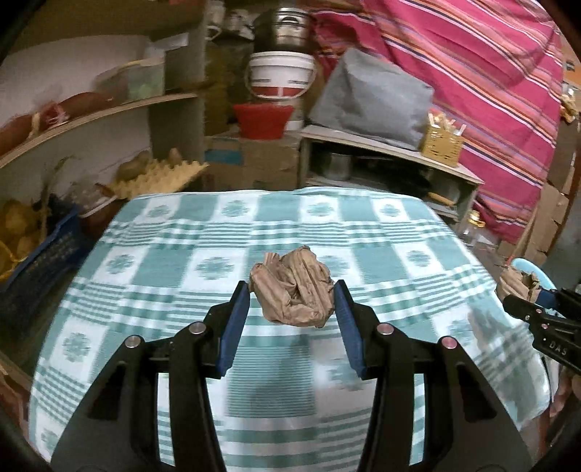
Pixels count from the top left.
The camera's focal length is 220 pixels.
Distance from camera to the white bucket at [281, 78] minus distance to the green-and-white checked tablecloth at [182, 261]: what is it, in mm? Answer: 494
Report the point-to-point distance between the grey cover at [374, 98] and the red bowl at [263, 120]. (Unit: mm) Answer: 430
So how far away from us is the grey cover at [374, 98] in this picture, in mm? Answer: 703
Along the optical axis, what's the offset from point [252, 407] to point [347, 140], in mm? Answer: 570
Please tell me the depth of point [465, 269] as seen from the camera. (Unit: mm) Answer: 304
From where this photo was taken, how far away is the red bowl at [263, 120], in mm? Answer: 717
Give me the range from the camera to point [148, 198]. (Unit: mm) Answer: 415
What is the depth value of point [267, 45], in mm? Answer: 704
